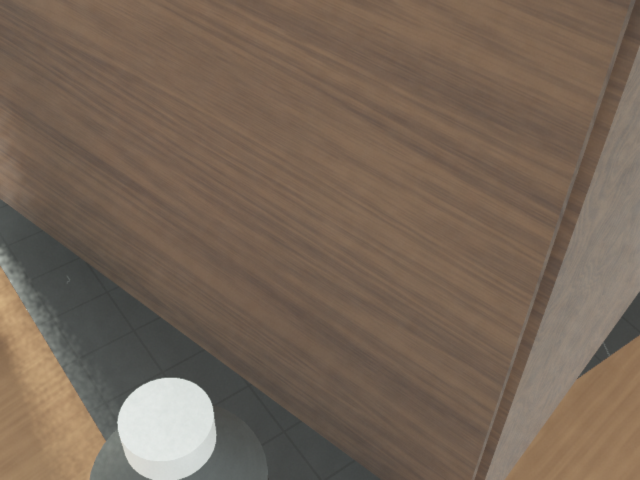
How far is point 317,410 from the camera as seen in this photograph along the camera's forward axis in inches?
15.69

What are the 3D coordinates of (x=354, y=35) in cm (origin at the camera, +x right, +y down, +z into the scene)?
(1.0, -5.8, 23.9)

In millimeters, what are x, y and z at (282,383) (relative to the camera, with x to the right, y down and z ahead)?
(-18, 69, 406)

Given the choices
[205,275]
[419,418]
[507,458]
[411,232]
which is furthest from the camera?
[205,275]

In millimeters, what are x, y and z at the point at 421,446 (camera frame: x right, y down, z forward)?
(43, 87, 353)

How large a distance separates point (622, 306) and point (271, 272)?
20.3 cm

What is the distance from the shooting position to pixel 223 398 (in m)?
0.425

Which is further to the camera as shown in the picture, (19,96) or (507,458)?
(19,96)

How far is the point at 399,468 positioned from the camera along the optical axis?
14.88 inches

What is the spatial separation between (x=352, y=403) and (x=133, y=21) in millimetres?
184

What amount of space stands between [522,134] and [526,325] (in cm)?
7.5

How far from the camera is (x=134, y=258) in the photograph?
0.435 meters

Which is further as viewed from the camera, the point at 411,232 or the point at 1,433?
the point at 1,433

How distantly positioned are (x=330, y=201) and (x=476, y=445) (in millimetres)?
113

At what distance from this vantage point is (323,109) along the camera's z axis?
0.877 ft

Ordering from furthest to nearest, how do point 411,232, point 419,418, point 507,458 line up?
1. point 507,458
2. point 419,418
3. point 411,232

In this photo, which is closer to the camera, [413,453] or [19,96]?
[413,453]

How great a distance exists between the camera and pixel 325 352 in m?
0.360

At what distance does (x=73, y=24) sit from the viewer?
33.8cm

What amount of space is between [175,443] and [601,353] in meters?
0.271

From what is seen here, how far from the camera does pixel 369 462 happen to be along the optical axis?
394 millimetres

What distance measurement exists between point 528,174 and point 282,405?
0.759 feet

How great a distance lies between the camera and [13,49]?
1.267ft
